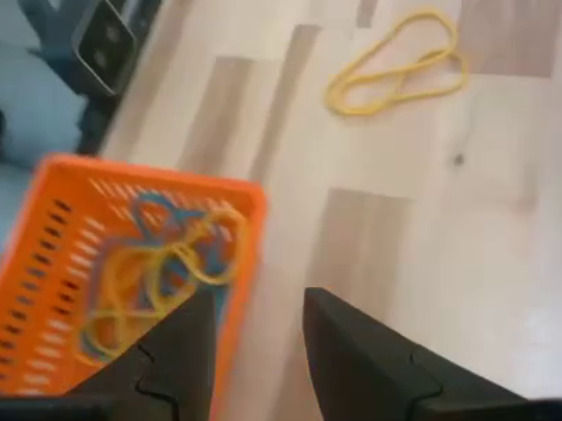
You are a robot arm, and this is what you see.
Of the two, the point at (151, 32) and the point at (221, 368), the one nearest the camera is the point at (221, 368).
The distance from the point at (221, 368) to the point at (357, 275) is three inches.
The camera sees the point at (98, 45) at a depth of ten inches.
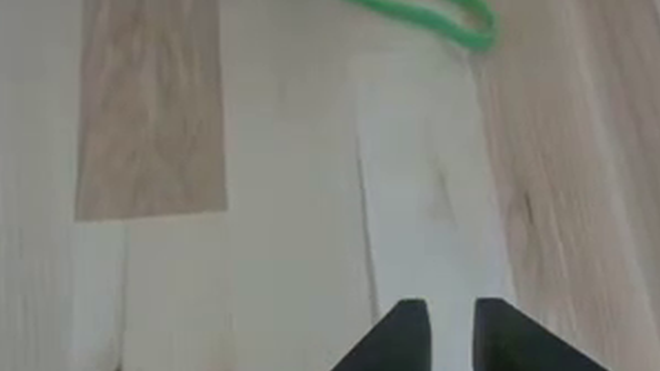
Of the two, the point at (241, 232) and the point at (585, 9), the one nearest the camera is the point at (241, 232).
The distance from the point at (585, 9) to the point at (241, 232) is six inches.
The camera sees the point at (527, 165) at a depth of nine inches.
